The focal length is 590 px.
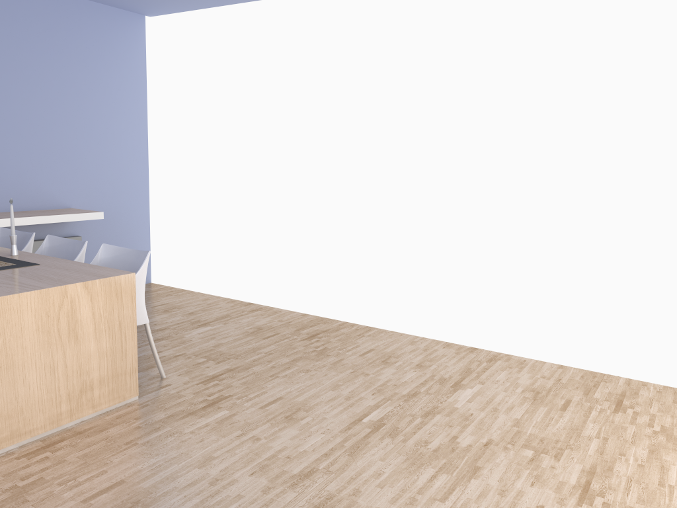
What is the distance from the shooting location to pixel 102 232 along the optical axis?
5.66 meters

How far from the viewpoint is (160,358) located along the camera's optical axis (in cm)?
392

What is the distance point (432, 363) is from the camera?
3990mm

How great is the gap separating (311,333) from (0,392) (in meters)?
2.36

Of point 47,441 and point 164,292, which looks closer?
point 47,441

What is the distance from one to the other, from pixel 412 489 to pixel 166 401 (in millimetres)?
1507

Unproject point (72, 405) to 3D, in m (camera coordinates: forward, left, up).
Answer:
(2.92, 1.33, -0.76)

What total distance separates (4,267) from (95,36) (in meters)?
3.04

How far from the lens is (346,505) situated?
7.64 feet

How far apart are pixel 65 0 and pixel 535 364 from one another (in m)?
4.87

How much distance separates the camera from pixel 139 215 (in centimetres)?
600

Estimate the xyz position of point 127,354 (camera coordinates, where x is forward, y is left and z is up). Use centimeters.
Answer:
(317, 114, -54)

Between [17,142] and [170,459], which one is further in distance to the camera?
[17,142]

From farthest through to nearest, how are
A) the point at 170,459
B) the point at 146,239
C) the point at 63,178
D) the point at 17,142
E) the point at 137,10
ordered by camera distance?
the point at 146,239, the point at 137,10, the point at 63,178, the point at 17,142, the point at 170,459

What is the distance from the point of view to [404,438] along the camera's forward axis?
114 inches

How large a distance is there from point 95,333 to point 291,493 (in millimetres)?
1336

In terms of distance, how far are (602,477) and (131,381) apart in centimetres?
240

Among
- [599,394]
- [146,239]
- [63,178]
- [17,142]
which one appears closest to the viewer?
[599,394]

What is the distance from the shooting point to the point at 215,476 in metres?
2.51

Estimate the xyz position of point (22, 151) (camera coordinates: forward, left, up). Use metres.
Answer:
(4.91, 2.65, 0.86)

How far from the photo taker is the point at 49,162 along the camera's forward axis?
512 centimetres

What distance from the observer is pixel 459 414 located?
10.5 feet

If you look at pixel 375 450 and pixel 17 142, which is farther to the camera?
pixel 17 142
